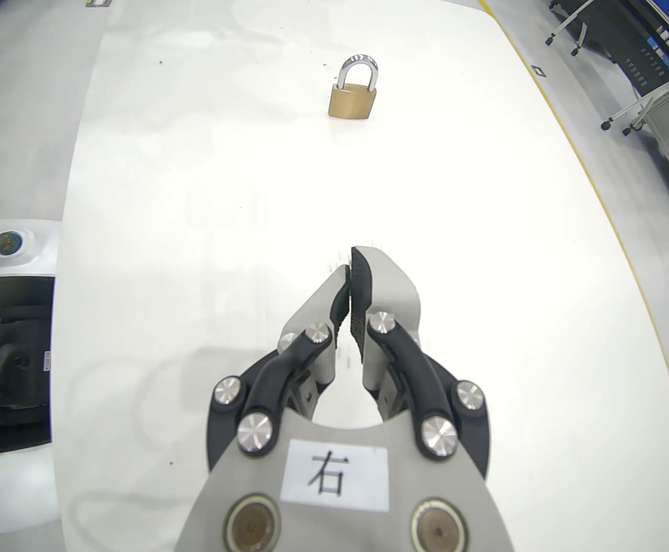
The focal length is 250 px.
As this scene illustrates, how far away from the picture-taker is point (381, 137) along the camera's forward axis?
265 mm

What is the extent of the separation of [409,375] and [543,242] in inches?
11.06

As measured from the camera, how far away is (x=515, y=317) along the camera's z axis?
0.736ft

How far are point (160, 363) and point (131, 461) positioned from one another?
6.1 centimetres

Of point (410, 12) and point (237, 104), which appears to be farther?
point (410, 12)

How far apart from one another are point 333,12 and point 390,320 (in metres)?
0.438

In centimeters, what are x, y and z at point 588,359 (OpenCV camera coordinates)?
(24.1, 9.5, 22.6)

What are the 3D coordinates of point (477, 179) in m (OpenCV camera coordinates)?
(0.153, -0.091, 0.272)

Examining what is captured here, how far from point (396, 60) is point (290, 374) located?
39.2 cm

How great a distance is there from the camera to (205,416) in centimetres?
15.7

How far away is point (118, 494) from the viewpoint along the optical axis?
0.437 ft

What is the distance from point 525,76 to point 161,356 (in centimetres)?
57.8

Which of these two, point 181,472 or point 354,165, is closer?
point 181,472

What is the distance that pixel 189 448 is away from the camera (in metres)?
0.149

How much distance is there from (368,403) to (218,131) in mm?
269

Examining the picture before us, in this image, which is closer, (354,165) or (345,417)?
(345,417)

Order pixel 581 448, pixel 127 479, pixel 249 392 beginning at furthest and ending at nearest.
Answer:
pixel 581 448 > pixel 127 479 > pixel 249 392

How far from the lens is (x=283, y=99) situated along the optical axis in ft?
0.849

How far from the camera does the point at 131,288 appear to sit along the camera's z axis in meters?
0.174

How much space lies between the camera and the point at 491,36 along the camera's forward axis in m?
0.388

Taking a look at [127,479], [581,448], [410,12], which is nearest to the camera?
[127,479]

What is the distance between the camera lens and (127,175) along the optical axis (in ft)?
0.662

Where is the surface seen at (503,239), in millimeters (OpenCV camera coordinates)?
(167, -23, 251)
